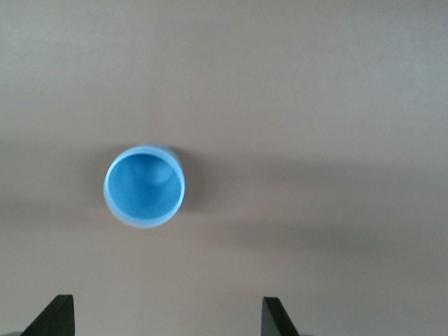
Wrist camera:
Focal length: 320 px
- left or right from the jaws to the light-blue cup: left
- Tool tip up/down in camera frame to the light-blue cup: up
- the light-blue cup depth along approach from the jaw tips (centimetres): 25.3
